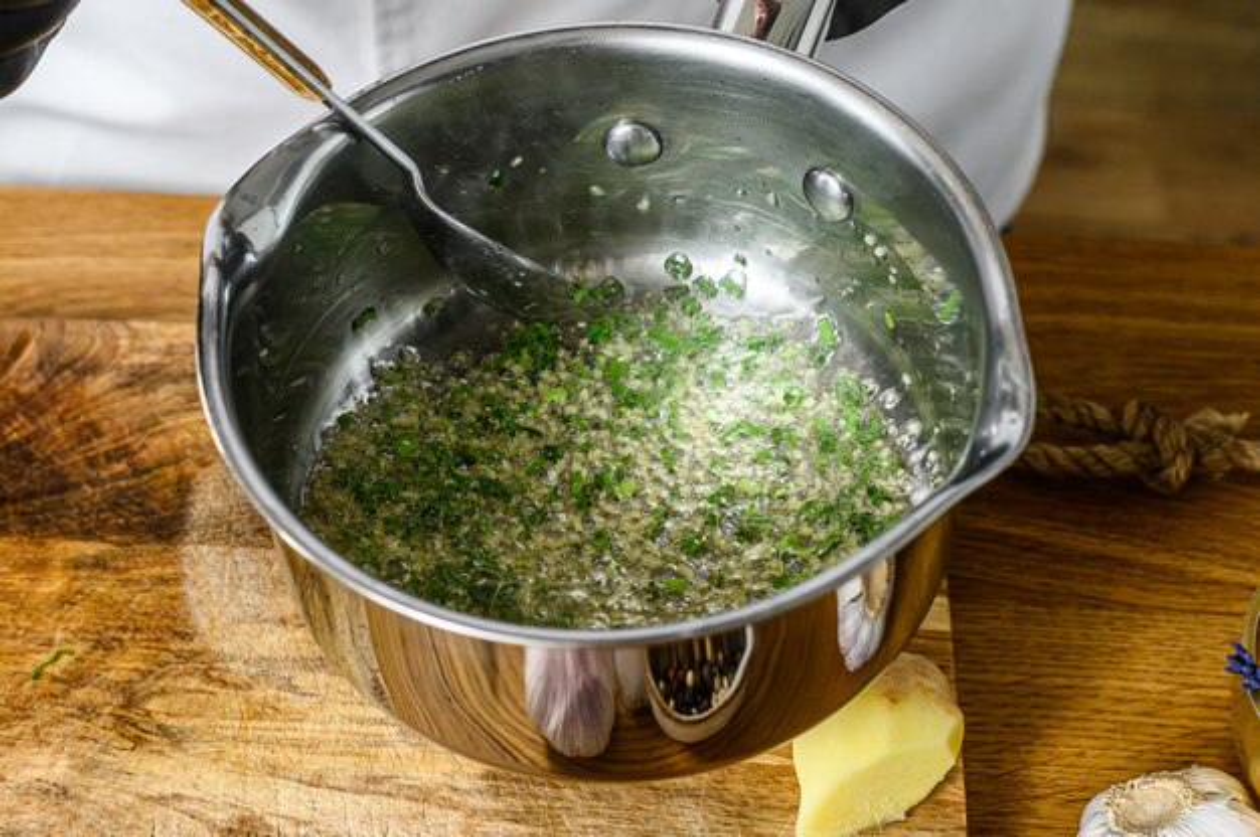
The depth of pixel (874, 286) is 23.0 inches.
The depth of the pot rim is 17.9 inches.
The depth of pixel (512, 198) is 23.7 inches.
The depth of pixel (37, 574) is 22.6 inches.
The depth of pixel (846, 421) is 22.9 inches.
The vector from the pot rim at (757, 610) to pixel (37, 574) has a length of 8.1 inches.
Taking depth into account, pixel (846, 421) and pixel (874, 286) are 1.3 inches apart.
